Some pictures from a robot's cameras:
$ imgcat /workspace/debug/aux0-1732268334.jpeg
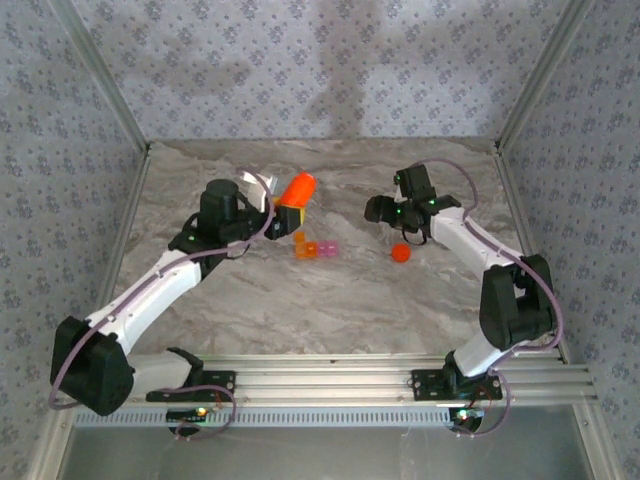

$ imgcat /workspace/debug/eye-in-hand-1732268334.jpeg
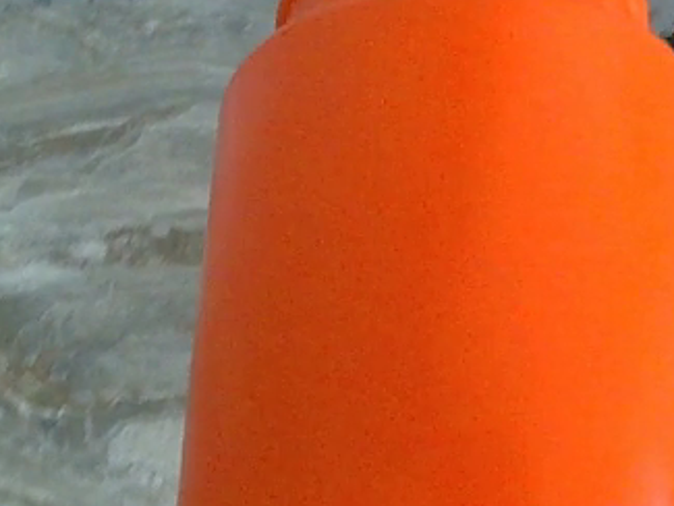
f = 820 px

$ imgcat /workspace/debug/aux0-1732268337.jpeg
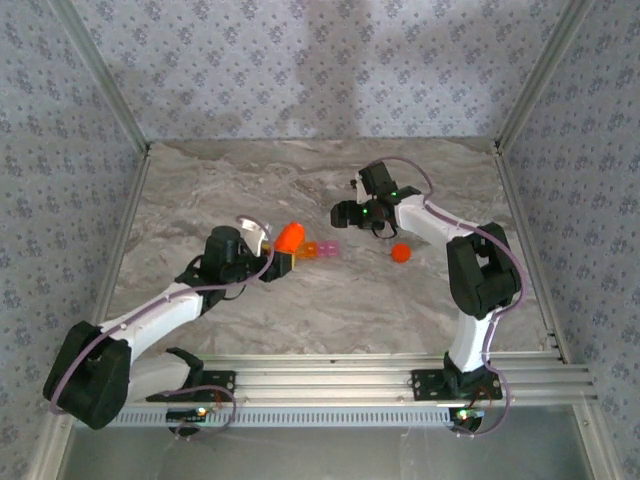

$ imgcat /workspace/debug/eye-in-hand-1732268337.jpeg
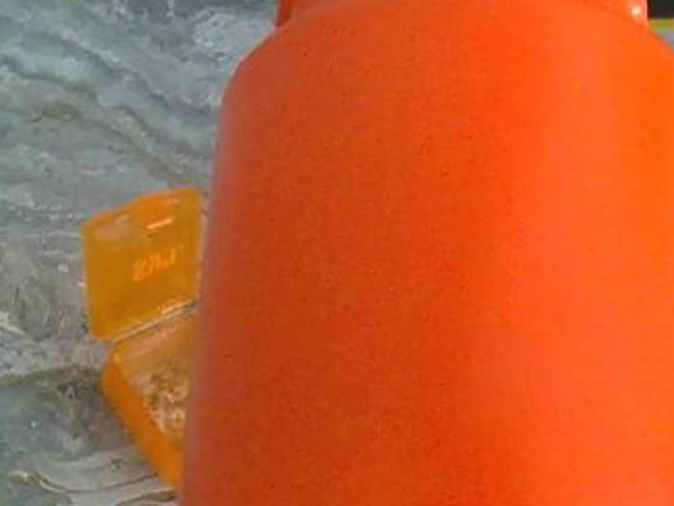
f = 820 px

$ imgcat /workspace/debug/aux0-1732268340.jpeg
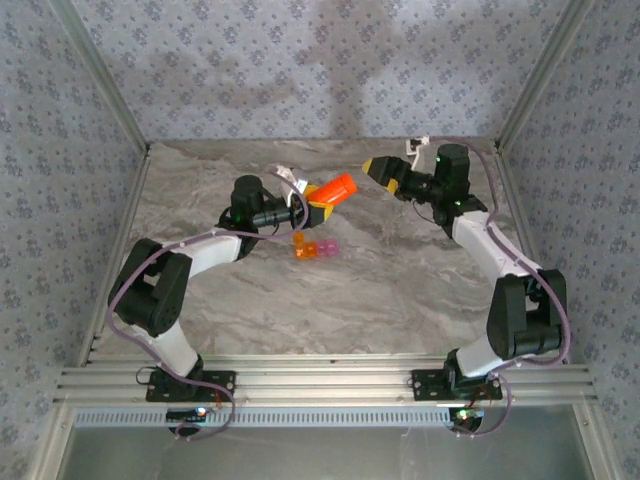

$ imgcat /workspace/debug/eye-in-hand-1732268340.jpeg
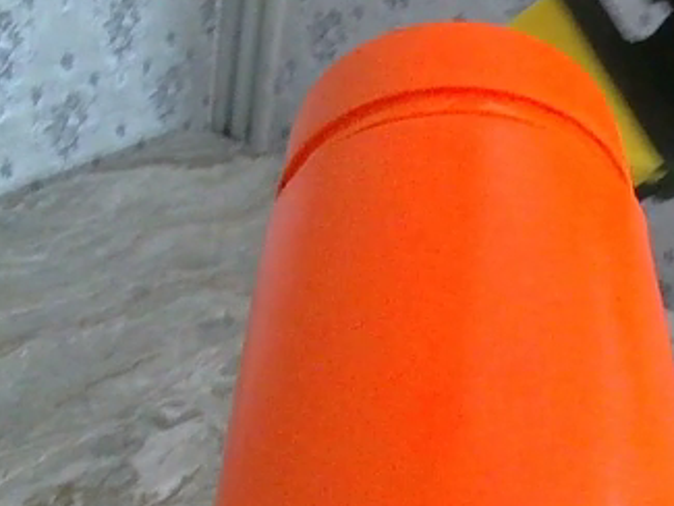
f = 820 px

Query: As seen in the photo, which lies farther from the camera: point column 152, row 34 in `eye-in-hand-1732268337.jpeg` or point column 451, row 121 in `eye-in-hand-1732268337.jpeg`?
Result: The farther one is point column 152, row 34 in `eye-in-hand-1732268337.jpeg`.
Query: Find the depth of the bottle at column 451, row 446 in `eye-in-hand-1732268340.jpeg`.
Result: About 2.5 inches.
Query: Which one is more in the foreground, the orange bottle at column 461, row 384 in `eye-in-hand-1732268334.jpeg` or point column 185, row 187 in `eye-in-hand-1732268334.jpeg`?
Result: The orange bottle at column 461, row 384 in `eye-in-hand-1732268334.jpeg` is nearer.
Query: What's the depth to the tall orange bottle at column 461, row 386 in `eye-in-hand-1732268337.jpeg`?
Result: 2.3 inches or so.
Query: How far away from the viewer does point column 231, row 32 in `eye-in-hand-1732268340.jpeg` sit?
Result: Estimated at 29.8 inches.
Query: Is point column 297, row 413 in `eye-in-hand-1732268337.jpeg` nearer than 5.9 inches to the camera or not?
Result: Yep.
